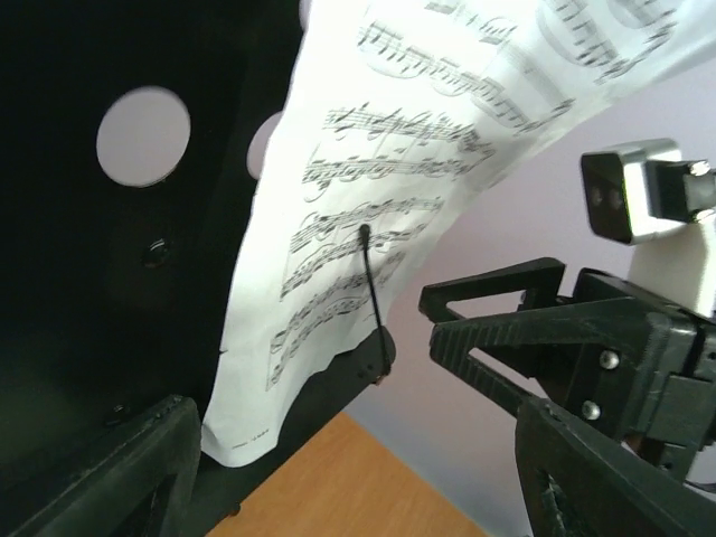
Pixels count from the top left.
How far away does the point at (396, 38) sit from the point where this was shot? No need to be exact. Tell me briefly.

Around 0.14 metres.

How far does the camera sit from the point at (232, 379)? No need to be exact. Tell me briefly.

Approximately 0.17 metres.

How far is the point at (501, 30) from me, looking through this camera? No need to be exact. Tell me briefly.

0.18 metres from the camera.

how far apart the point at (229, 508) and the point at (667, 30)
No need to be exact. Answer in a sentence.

That's roughly 0.28 metres.

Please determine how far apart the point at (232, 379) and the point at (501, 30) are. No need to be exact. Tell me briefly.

Straight line: 0.18 metres.

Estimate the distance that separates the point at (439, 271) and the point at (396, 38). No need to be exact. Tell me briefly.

Estimated: 0.58 metres.

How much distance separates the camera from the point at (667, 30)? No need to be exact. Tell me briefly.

About 0.19 metres from the camera.

